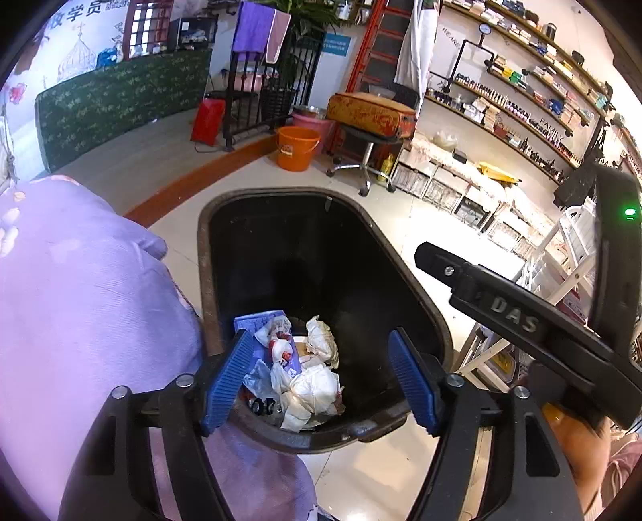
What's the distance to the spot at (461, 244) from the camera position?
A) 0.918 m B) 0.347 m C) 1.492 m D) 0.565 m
C
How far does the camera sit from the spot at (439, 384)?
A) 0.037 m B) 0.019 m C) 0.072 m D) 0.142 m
C
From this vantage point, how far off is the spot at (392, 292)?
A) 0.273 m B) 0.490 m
A
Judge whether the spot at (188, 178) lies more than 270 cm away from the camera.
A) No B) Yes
A
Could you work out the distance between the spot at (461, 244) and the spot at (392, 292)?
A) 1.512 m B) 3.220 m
A
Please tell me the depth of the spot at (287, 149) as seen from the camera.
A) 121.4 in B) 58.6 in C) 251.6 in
B
